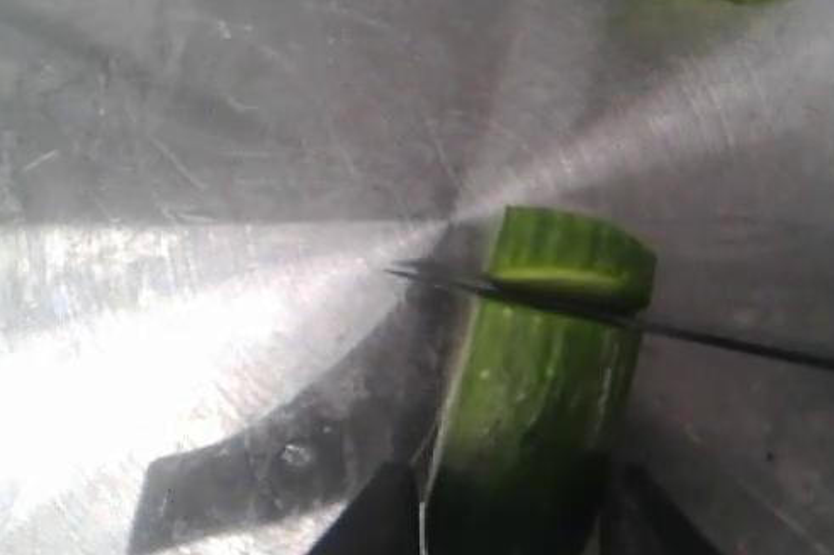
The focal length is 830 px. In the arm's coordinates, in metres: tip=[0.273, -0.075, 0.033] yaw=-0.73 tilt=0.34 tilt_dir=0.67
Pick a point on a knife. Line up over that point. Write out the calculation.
Knife: at (425, 272)
Going straight down, the gripper lands at: (512, 524)
Error right in the picture ≈ -0.012 m
Error up in the picture ≈ 0.036 m
Picture right, in the arm's axes = (cos(yaw), sin(yaw)) = (cos(-0.73), sin(-0.73)) = (0.745, -0.667)
Picture up, in the arm's axes = (-sin(yaw), cos(yaw)) = (0.667, 0.745)
Move = error right × picture right + error up × picture up = -0.012 × (0.745, -0.667) + 0.036 × (0.667, 0.745) = (0.015, 0.035) m
New position = tip + move = (0.273, -0.075) + (0.015, 0.035) = (0.288, -0.040) m
Distance to move = √(0.015² + 0.035²) = 0.038 m
Lined up to begin with (within 0.02 m)? 0.038 ≥ 0.02, so no
